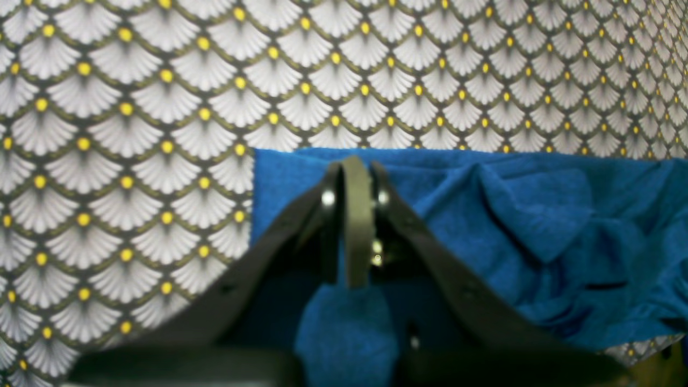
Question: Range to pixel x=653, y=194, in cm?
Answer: 24.2 cm

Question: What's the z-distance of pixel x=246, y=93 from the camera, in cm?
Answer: 16.3 cm

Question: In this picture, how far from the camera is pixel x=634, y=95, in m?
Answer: 0.236 m

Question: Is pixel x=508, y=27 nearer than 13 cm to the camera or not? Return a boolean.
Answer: false

